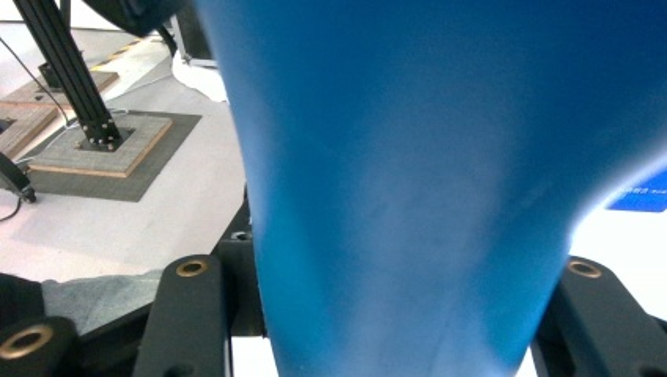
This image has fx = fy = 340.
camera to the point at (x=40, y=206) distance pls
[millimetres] Along the camera's viewing axis, the point at (x=40, y=206) is 1286mm out.
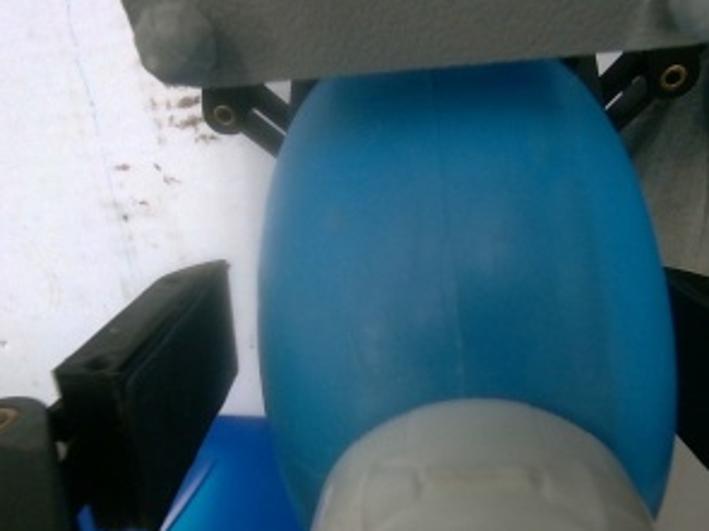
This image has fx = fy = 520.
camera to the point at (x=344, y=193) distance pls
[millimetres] Along the camera's viewing axis, the point at (x=344, y=193) is 71mm out.
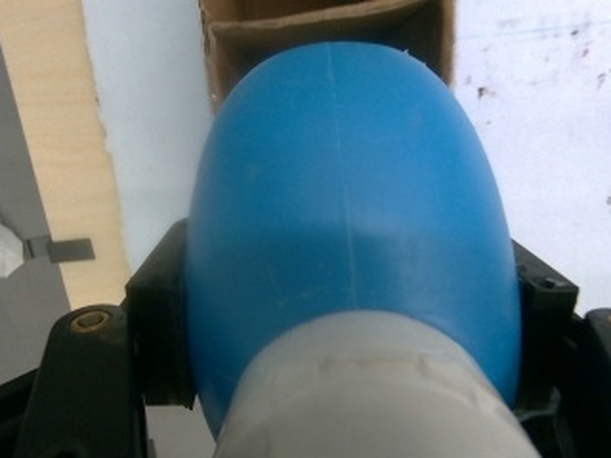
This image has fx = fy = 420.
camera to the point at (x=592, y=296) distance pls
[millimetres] Along the camera's viewing axis, the point at (x=592, y=296) is 377mm out.
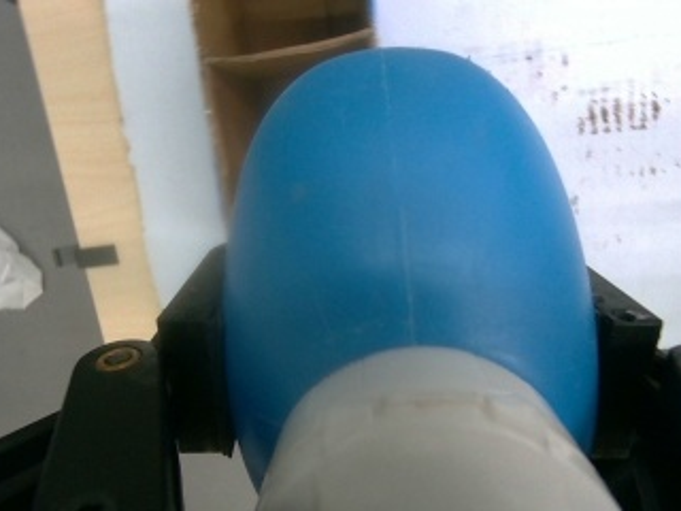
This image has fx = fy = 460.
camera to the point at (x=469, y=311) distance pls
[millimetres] Along the camera's viewing axis, the point at (x=469, y=311) is 68mm out.
